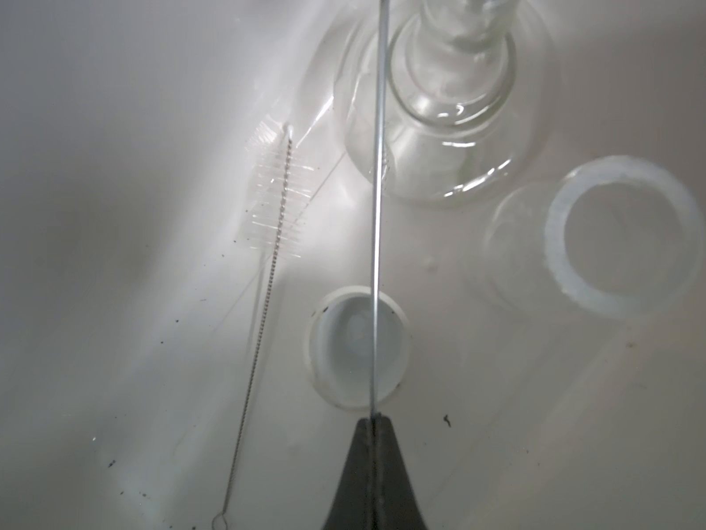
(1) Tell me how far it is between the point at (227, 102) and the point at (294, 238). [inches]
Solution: 3.1 in.
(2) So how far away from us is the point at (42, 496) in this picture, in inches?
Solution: 7.0 in.
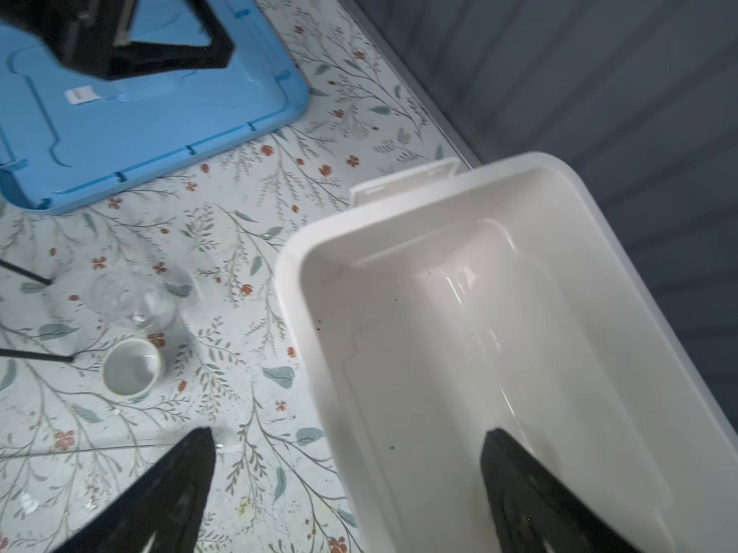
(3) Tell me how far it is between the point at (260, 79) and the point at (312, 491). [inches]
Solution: 17.5 in.
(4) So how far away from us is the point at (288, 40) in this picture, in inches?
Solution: 16.7 in.
